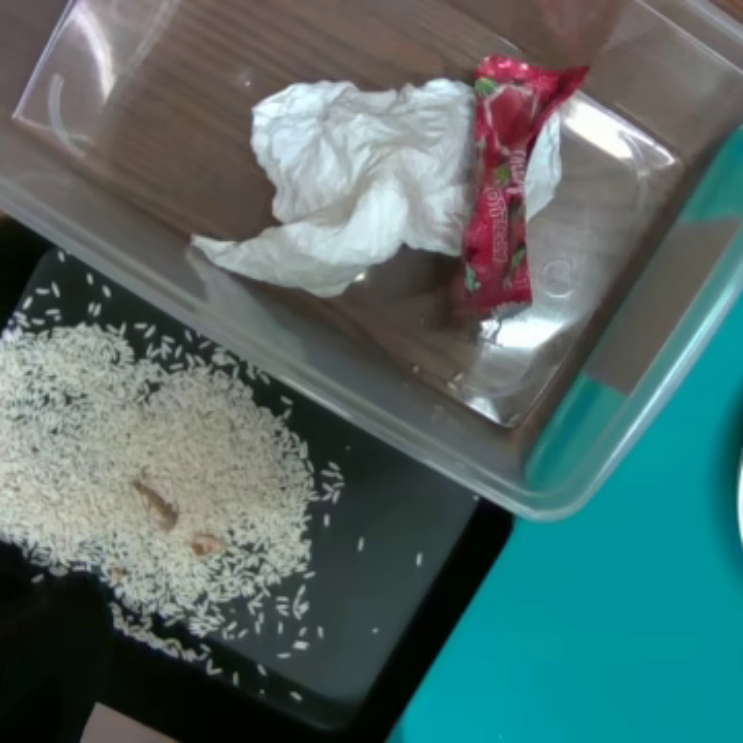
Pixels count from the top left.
> what sideways move puts the gripper in line with the teal tray near [593, 651] (cm)? No need to be exact. Positive means right.
+8
> The black tray near [405, 508]: nearer than 50 centimetres to the end effector's fingertips?
yes
> How far away along the pointing direction is the white napkin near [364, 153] from the gripper fingertips (cm)? No need to be exact.
22
> For the gripper to line up with the teal tray near [593, 651], what vertical move in the gripper's frame is needed (cm)? No need to be exact. Use signs: + is up.
-21
